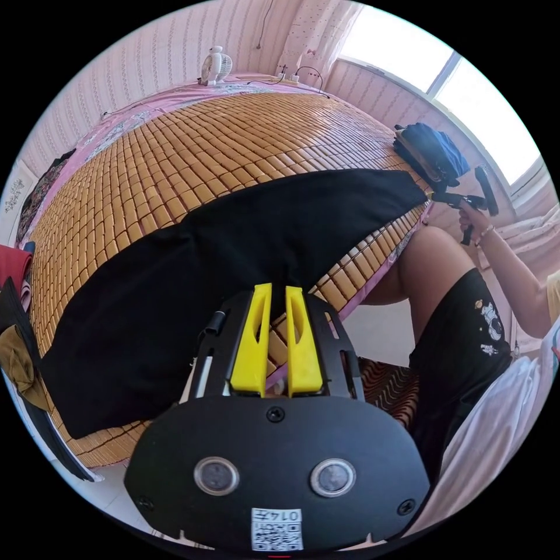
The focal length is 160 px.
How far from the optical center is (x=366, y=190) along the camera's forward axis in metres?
0.27

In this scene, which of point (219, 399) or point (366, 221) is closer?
point (219, 399)

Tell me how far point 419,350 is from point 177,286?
0.40 metres

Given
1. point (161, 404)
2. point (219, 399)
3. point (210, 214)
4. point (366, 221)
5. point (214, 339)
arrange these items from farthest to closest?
point (366, 221), point (210, 214), point (161, 404), point (214, 339), point (219, 399)

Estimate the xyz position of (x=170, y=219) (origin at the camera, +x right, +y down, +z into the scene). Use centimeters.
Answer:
(-16.0, -9.4, 19.4)

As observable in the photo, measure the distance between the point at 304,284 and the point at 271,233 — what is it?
0.08 metres

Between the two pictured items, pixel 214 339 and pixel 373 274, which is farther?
pixel 373 274

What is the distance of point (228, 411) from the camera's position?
0.04 meters

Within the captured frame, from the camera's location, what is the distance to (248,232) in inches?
7.79

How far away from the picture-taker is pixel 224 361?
67 mm

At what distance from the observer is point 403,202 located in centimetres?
29.7

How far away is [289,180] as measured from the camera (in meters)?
0.24

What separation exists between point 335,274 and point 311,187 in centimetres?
15.3

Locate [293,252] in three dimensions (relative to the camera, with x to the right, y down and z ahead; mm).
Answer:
(14, -39, 201)

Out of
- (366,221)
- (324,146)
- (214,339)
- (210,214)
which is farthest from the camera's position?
(324,146)

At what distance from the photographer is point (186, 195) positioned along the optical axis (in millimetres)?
209

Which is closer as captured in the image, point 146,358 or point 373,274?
point 146,358

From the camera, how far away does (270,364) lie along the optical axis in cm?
16.8

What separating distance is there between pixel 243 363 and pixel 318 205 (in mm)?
241

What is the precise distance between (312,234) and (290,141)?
273 mm

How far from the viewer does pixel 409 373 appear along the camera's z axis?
248mm

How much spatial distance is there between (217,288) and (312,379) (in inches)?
5.65

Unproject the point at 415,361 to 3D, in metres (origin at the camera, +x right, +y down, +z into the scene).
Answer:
(0.263, 0.152, 0.234)
